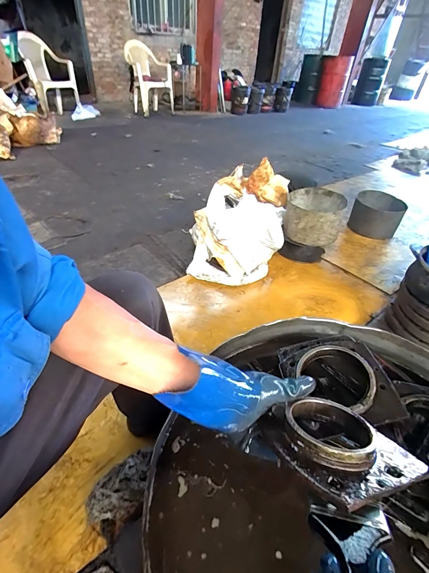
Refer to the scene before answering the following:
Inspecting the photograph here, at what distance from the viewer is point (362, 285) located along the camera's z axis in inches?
53.05

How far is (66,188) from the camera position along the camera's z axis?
2061 millimetres

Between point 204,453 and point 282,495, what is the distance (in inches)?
4.81

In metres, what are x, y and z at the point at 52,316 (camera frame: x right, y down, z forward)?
(-0.188, 0.034, 0.334)

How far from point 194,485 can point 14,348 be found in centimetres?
30.4

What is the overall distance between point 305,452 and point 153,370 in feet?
0.66

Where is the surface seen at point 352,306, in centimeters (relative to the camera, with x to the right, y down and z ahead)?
(59.0, 8.2, 123.8)

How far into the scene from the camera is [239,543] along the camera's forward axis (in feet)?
1.21

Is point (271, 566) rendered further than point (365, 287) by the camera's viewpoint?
No

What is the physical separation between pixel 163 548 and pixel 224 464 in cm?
12.1

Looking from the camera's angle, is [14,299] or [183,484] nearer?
[14,299]

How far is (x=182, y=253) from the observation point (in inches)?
60.86

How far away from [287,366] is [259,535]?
0.24m

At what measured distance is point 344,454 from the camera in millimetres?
307

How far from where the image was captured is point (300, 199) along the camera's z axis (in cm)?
154.3

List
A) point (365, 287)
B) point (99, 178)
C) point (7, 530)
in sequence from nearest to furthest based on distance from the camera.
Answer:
point (7, 530), point (365, 287), point (99, 178)

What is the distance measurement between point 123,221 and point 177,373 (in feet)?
4.82

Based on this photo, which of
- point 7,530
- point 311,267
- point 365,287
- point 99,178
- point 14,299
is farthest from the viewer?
point 99,178

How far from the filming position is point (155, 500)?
1.283ft

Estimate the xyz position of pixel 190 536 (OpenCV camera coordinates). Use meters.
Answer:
(-0.030, 0.314, 0.369)

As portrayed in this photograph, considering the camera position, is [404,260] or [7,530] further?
[404,260]

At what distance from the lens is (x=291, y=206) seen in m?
1.40

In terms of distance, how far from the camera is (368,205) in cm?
167.3
